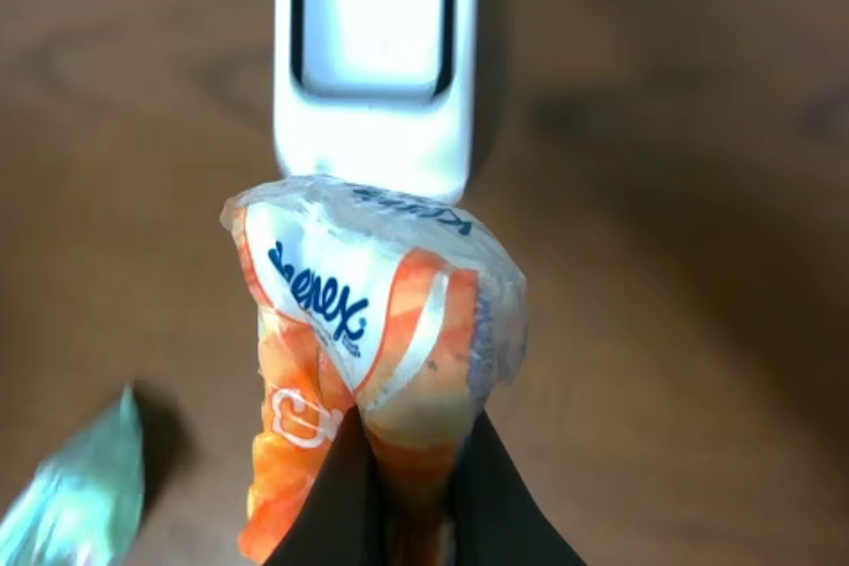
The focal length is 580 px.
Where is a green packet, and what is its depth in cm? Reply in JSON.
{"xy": [70, 523], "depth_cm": 23.7}
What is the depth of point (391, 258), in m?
0.07
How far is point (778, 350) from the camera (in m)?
0.28
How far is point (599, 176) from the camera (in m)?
0.30
